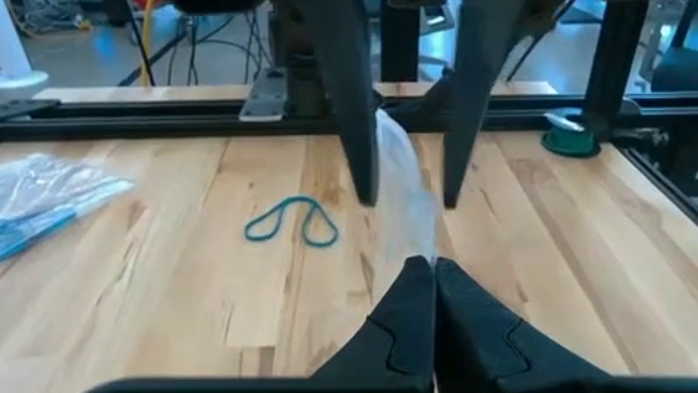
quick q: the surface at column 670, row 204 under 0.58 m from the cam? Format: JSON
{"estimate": true}

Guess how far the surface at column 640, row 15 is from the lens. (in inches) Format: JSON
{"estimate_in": 19.4}

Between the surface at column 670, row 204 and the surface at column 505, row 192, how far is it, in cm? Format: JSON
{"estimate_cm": 15.7}

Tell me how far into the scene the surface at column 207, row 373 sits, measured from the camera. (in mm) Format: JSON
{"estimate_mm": 296}

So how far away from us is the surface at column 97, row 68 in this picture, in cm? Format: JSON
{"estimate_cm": 315.9}

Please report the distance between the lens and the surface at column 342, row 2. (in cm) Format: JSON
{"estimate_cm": 12.7}

